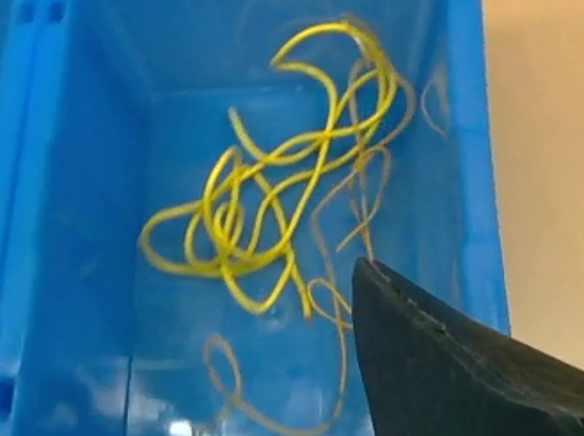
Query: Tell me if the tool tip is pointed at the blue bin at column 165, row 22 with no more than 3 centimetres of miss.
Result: no
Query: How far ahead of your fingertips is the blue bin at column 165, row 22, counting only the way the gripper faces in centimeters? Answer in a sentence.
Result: Along the gripper's pointing direction, the blue bin at column 165, row 22 lies ahead of the fingertips by 16.4 centimetres.
